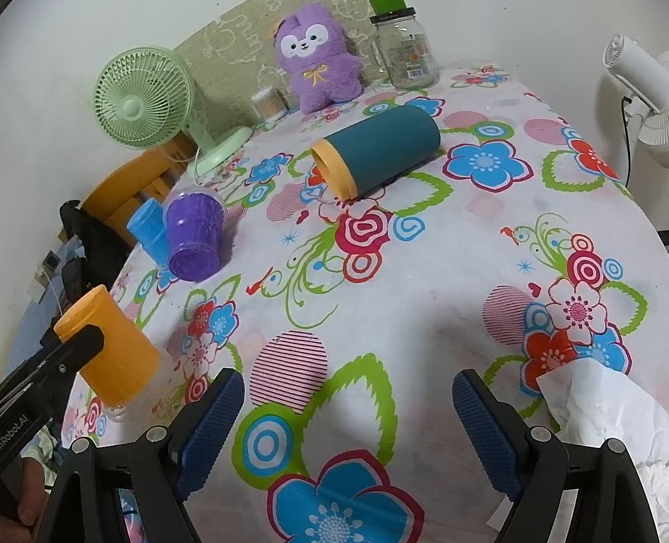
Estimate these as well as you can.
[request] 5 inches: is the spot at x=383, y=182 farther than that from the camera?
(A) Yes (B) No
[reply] (A)
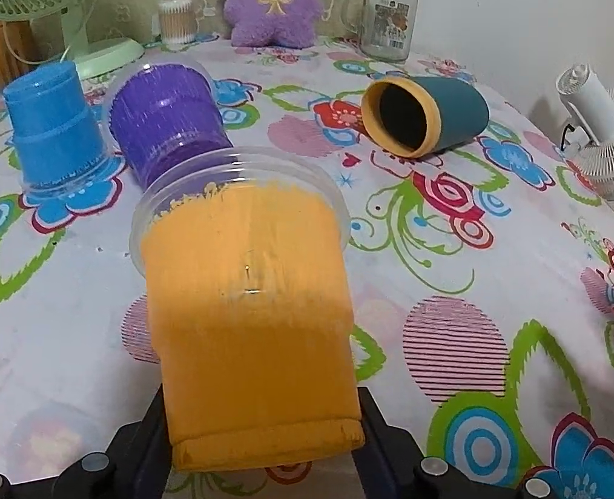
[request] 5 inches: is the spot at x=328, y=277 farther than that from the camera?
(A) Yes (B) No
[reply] (B)
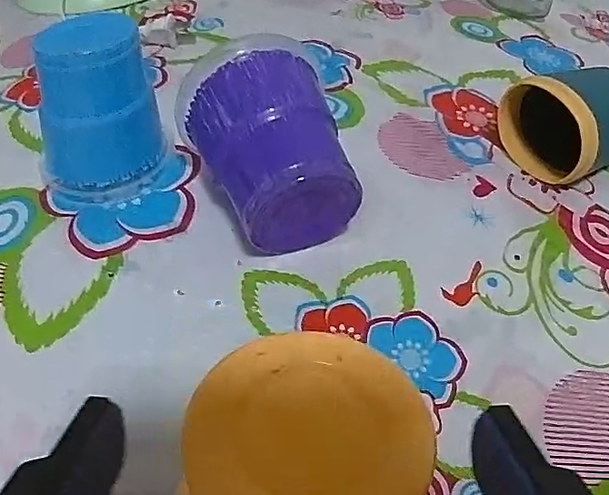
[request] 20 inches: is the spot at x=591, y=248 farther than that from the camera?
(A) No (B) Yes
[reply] (A)
